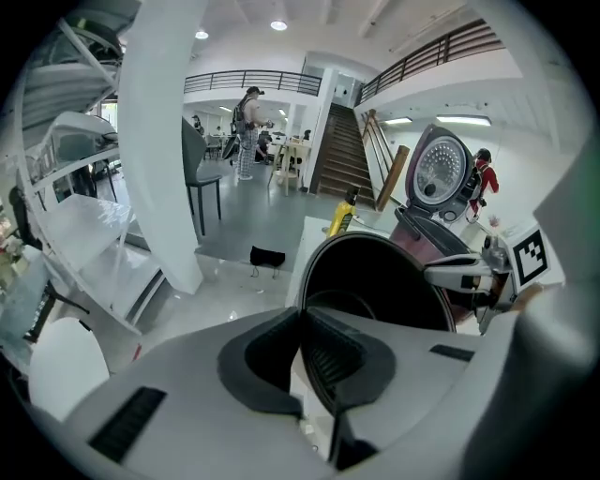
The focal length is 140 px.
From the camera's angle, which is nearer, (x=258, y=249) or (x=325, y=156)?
(x=258, y=249)

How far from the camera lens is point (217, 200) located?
1145 mm

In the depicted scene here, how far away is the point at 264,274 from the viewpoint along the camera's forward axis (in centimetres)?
98.0

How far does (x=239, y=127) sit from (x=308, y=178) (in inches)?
55.19

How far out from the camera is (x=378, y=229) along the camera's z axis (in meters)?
1.866

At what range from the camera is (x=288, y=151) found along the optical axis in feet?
6.302

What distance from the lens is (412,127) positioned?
2573 millimetres

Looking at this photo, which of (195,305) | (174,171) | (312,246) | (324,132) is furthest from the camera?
(324,132)

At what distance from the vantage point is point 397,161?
199.8 cm

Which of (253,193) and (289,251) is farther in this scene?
(253,193)

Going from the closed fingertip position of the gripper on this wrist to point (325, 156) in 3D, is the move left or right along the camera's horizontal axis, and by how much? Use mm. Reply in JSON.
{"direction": "right", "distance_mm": 404}

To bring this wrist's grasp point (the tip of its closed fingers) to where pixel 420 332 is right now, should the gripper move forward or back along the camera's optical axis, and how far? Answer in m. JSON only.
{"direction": "back", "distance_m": 0.061}

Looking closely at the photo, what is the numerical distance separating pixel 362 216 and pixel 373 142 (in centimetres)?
234.4

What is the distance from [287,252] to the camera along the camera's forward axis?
3.755ft

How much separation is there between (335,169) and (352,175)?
41.3 cm

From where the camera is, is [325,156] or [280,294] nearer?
[280,294]

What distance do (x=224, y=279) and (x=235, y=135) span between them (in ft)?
7.317

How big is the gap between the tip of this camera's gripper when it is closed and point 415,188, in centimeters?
49.2

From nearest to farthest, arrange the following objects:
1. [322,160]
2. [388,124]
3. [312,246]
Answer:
[312,246], [322,160], [388,124]

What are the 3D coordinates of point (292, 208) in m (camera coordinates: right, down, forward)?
(-0.109, -0.397, 1.807)

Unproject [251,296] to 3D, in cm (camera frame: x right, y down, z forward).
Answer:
(-39.0, 46.2, 105.6)

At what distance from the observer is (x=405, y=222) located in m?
0.337

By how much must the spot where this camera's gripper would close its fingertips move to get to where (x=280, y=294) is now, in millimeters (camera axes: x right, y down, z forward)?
(-170, 408, 1010)

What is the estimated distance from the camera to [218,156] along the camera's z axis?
3.528m

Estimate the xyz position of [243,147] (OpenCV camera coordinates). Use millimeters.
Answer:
(-944, -1518, 2014)

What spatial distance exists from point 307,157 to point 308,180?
390 millimetres

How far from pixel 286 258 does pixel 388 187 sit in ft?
7.768
